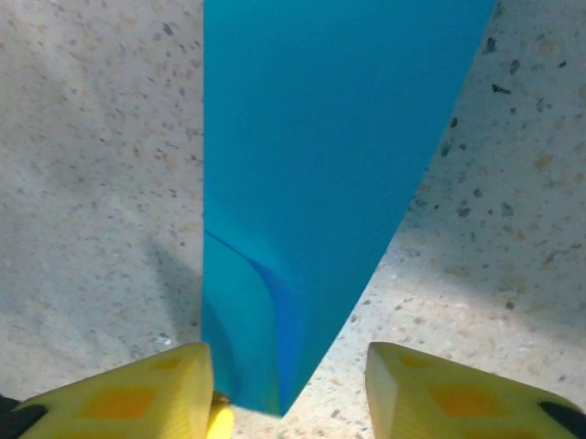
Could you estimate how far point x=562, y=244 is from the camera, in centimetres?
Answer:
9.5 centimetres
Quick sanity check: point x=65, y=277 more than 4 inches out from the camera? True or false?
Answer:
true
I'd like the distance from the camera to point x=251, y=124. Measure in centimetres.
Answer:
12.5 centimetres
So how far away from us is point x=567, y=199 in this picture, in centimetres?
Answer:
9.2 centimetres
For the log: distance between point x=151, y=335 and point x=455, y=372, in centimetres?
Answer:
16.1 centimetres
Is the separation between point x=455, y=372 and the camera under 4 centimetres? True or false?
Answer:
false
